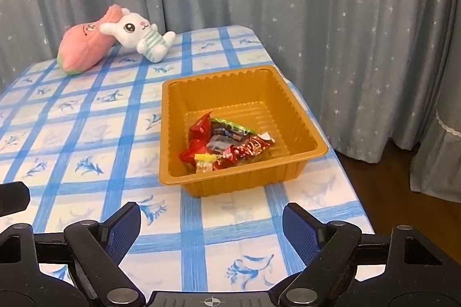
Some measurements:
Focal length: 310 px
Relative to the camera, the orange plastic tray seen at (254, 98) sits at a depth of 57.0 centimeters.
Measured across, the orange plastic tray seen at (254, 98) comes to 20.8 centimeters.
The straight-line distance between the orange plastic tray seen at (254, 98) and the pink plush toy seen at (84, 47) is 47.3 centimeters.
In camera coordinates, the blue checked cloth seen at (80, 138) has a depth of 55.0 centimeters.
